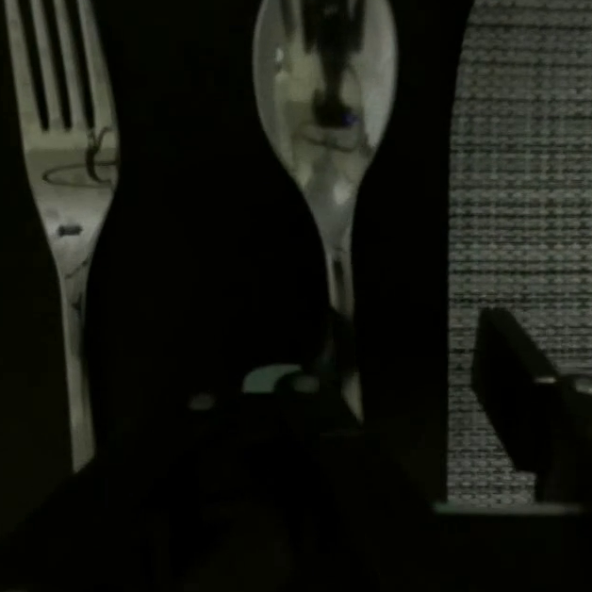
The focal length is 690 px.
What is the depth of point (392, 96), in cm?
16.1
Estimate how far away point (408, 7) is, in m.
0.167
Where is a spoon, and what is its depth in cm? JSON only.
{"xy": [326, 25], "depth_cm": 15.6}
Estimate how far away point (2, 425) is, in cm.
17.2
